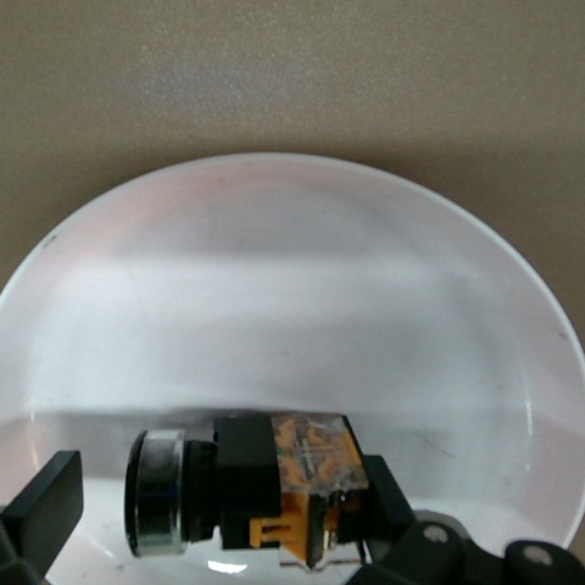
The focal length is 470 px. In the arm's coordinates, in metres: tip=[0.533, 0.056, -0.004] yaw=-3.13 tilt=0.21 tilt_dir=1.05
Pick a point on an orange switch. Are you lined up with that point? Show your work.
Orange switch: pixel (265, 483)
Spot straight below the gripper: (224, 466)
Error right in the image: about 0.017 m
Error up in the image: about 0.021 m (measured parallel to the ground, though from here the point appears below the landing spot)
Image right, in the arm's axes = (cos(yaw), sin(yaw)) = (cos(-3.13), sin(-3.13)) = (-1.000, -0.012)
Image up, in the arm's axes = (-sin(yaw), cos(yaw)) = (0.012, -1.000)
Move = error right * image right + error up * image up = 0.017 * (-1.000, -0.012) + 0.021 * (0.012, -1.000) = (-0.017, -0.021) m
New position = tip + move = (0.533, 0.056) + (-0.017, -0.021) = (0.516, 0.035) m
Distance to move = sqrt((-0.017)^2 + (-0.021)^2) = 0.027 m
Lined up (within 0.02 m)? 0.027 >= 0.02, so no
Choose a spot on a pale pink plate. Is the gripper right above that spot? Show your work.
Pale pink plate: pixel (288, 282)
Spot straight below the gripper: (224, 466)
Error right in the image: about 0.022 m
Error up in the image: about 0.068 m
Image right, in the arm's axes = (cos(yaw), sin(yaw)) = (cos(-3.13), sin(-3.13)) = (-1.000, -0.012)
Image up, in the arm's axes = (-sin(yaw), cos(yaw)) = (0.012, -1.000)
Move = error right * image right + error up * image up = 0.022 * (-1.000, -0.012) + 0.068 * (0.012, -1.000) = (-0.021, -0.068) m
New position = tip + move = (0.533, 0.056) + (-0.021, -0.068) = (0.512, -0.012) m
Distance to move = sqrt((-0.021)^2 + (-0.068)^2) = 0.071 m
Lined up (within 0.02 m)? 0.071 >= 0.02, so no
